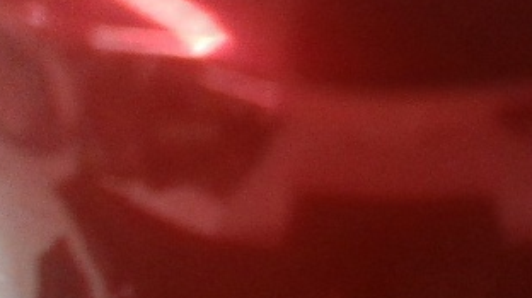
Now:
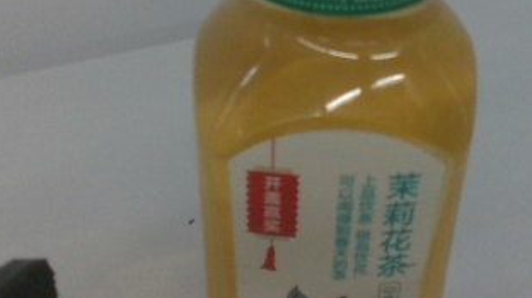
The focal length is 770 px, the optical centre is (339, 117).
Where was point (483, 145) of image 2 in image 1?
out of view
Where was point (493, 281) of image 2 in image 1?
out of view
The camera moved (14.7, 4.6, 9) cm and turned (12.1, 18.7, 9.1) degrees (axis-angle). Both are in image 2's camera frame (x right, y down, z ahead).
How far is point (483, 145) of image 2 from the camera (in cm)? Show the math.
In image 1: out of view, so can't triangulate
Depth ~ 36.3 cm
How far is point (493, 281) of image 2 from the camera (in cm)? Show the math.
In image 1: out of view, so can't triangulate
Depth ~ 29.7 cm
